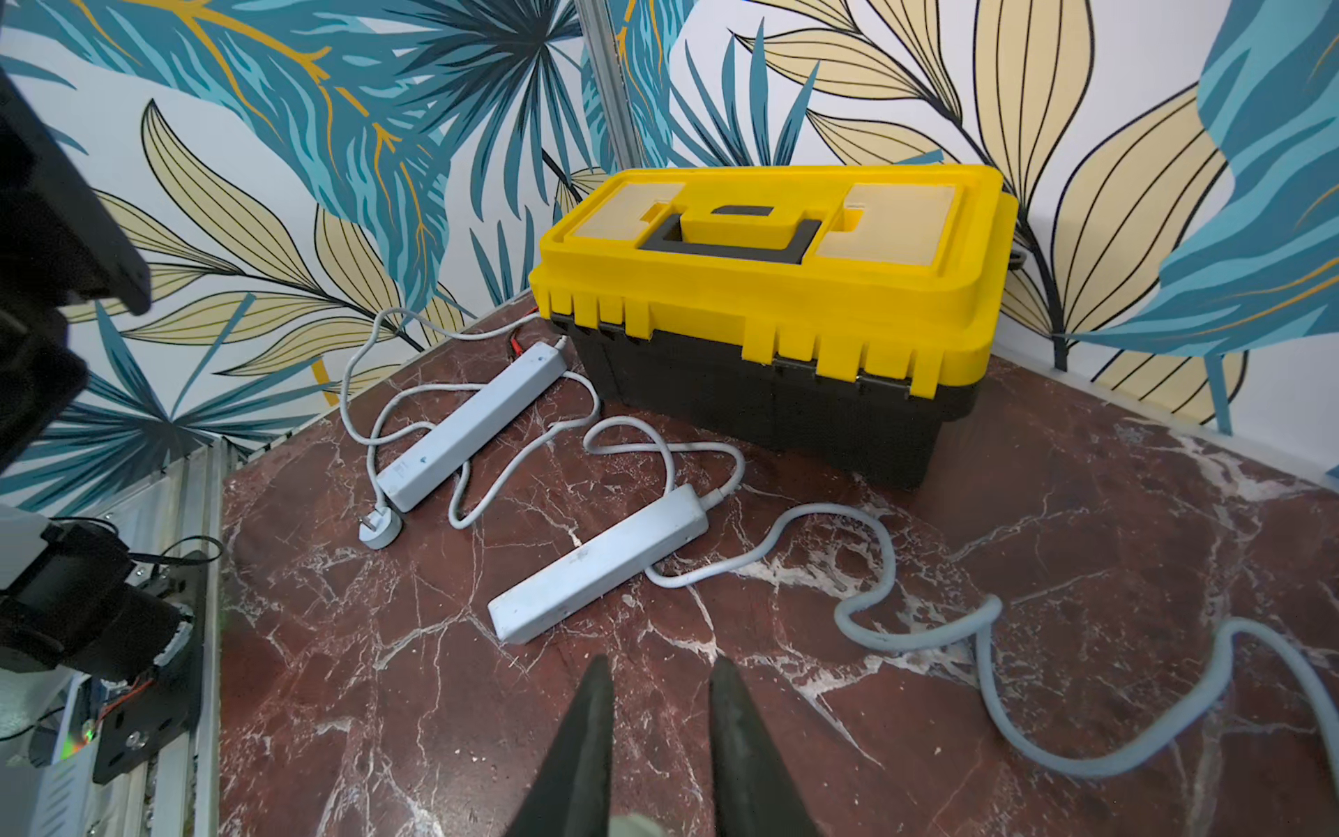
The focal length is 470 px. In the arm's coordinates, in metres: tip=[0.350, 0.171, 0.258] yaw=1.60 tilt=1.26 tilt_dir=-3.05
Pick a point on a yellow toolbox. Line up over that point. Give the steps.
Yellow toolbox: at (778, 306)
Going straight down, the gripper lands: below the image
Offset right in the image ≈ 0.063 m
Offset up in the image ≈ 0.232 m
Image right, in the arm's axes = (cos(yaw), sin(yaw)) = (cos(1.60), sin(1.60)) = (-0.029, 1.000)
Image up, in the arm's axes = (-sin(yaw), cos(yaw)) = (-1.000, -0.029)
Move = offset right × image right + offset up × image up = 0.063 × (-0.029, 1.000) + 0.232 × (-1.000, -0.029) = (-0.234, 0.056) m
New position = tip + move = (0.350, 0.171) + (-0.234, 0.056) = (0.116, 0.227) m
Length of the move = √((-0.234)² + 0.056²) = 0.241 m
Lined up to begin with (within 0.02 m)? 0.241 ≥ 0.02, so no
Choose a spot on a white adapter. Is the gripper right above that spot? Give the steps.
White adapter: at (667, 524)
Going straight down, the gripper lands: below the image
Offset right in the image ≈ -0.030 m
Offset up in the image ≈ 0.162 m
Image right, in the arm's axes = (cos(yaw), sin(yaw)) = (cos(1.60), sin(1.60)) = (-0.029, 1.000)
Image up, in the arm's axes = (-sin(yaw), cos(yaw)) = (-1.000, -0.029)
Move = offset right × image right + offset up × image up = -0.030 × (-0.029, 1.000) + 0.162 × (-1.000, -0.029) = (-0.161, -0.035) m
New position = tip + move = (0.350, 0.171) + (-0.161, -0.035) = (0.189, 0.136) m
Length of the move = √((-0.161)² + (-0.035)²) = 0.165 m
Lined up (within 0.02 m)? 0.165 ≥ 0.02, so no
